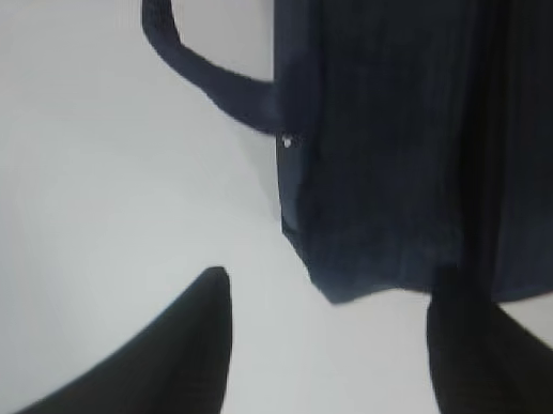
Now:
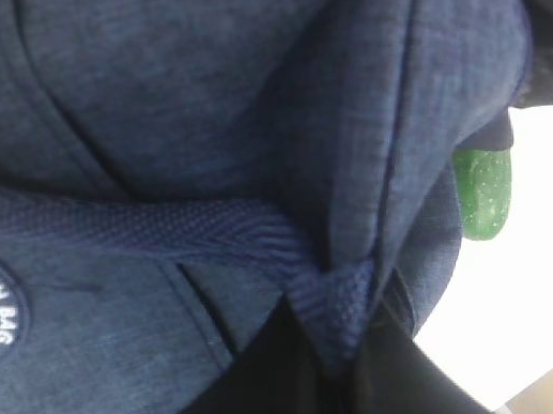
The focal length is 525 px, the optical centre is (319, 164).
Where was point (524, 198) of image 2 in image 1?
out of view
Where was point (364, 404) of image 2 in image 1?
on the gripper
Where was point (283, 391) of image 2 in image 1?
on the gripper
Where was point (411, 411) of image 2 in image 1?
on the gripper
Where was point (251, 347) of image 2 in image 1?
on the gripper
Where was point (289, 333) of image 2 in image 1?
on the gripper
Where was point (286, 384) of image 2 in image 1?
on the gripper
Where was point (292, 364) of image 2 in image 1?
on the gripper
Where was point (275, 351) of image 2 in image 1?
on the gripper
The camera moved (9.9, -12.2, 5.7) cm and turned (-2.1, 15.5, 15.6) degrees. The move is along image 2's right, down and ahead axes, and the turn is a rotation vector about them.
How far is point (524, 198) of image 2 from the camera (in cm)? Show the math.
Same point in image 1: out of view, so can't triangulate
Estimated depth ≈ 36.7 cm
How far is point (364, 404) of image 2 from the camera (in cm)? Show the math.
Same point in image 1: it moves with the camera, so can't triangulate
Estimated depth ≈ 6.8 cm
